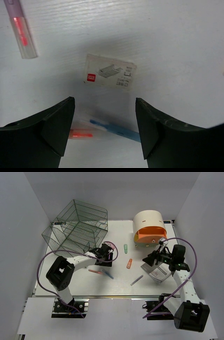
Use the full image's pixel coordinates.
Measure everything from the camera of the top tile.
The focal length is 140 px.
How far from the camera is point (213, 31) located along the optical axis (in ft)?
0.51

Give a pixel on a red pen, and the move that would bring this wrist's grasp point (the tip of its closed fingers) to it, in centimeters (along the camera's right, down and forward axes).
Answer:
(80, 134), offset (-3.4, 5.0, 3.8)

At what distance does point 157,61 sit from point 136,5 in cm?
6.4

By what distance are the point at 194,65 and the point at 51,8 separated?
17.3 centimetres

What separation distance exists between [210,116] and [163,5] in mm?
170

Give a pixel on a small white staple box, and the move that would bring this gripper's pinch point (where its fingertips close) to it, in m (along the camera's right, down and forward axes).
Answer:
(110, 75), offset (0.006, -0.027, 0.000)

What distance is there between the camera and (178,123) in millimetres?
78

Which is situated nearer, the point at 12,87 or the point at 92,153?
the point at 12,87

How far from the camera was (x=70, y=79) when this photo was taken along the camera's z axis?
0.531ft

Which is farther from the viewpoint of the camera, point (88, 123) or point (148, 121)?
point (88, 123)

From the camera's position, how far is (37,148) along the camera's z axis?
0.07 meters

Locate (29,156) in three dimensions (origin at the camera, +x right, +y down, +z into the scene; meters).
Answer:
(-0.041, 0.036, 0.070)

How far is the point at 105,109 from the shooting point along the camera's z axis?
0.18 meters

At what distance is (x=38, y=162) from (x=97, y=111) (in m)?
0.10

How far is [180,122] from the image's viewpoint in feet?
0.27

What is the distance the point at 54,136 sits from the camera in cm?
9.8

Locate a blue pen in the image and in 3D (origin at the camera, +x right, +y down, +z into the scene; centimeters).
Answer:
(115, 130), at (0.9, 6.2, 18.8)

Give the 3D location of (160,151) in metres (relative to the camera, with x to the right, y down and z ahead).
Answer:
(0.028, 0.036, 0.075)

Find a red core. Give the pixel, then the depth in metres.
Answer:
(21, 31), 0.133 metres

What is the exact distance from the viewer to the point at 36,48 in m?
0.15

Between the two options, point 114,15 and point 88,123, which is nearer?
point 114,15
